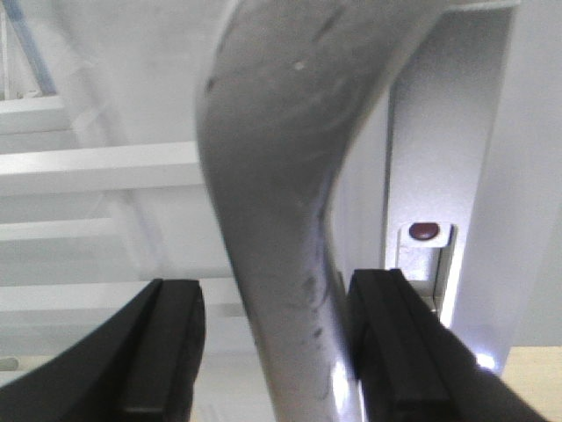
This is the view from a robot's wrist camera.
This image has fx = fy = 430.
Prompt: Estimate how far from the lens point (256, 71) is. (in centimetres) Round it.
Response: 6 centimetres

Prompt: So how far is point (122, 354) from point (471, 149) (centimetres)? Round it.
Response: 18 centimetres

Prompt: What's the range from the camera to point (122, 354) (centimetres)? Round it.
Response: 8 centimetres

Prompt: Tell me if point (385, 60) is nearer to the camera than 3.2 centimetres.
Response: No

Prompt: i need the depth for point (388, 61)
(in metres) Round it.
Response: 0.06 metres

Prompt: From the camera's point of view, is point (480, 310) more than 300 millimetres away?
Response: No

